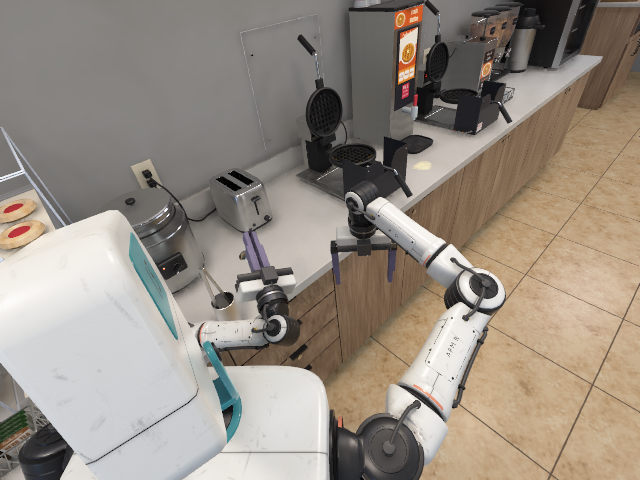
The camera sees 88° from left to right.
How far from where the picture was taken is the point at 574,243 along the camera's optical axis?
2350 millimetres

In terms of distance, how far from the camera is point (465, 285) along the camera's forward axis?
57.7 centimetres

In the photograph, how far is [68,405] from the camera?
0.598 ft

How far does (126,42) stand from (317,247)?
88.4 cm

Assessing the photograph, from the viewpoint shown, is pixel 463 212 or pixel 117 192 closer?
pixel 117 192

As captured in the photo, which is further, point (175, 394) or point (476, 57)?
point (476, 57)

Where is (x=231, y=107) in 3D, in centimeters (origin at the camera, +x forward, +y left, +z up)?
(134.4, 35.8, 53.6)

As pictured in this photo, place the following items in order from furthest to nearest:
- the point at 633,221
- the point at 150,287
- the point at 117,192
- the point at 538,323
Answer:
1. the point at 633,221
2. the point at 538,323
3. the point at 117,192
4. the point at 150,287

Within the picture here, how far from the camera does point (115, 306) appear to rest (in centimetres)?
18.5

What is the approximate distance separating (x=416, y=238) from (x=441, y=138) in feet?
4.374

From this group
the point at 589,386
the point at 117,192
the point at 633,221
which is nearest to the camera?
the point at 117,192

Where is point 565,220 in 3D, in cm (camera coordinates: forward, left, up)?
(254.3, -187.9, 14.9)

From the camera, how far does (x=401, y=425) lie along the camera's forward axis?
1.467ft

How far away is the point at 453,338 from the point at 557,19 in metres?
2.800

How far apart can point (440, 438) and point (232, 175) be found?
117.7 cm

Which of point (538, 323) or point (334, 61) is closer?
point (334, 61)

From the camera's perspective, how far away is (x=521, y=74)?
2.439 meters

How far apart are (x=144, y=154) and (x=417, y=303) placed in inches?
66.55

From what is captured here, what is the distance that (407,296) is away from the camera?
190.8cm

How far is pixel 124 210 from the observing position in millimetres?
981

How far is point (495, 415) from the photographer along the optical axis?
156.1 centimetres

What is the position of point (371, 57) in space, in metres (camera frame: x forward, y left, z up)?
(1.541, -0.239, 0.847)

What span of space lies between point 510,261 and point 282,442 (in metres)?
2.313
